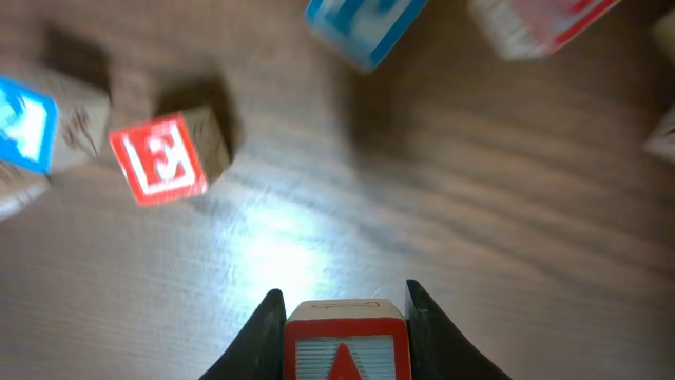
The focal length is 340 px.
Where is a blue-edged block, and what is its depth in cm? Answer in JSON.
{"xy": [29, 111], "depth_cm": 12.3}
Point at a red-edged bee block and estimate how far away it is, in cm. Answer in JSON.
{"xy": [345, 336], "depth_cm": 7.5}
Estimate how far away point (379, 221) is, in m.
0.166
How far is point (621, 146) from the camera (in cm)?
15.1
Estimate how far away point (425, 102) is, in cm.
14.8
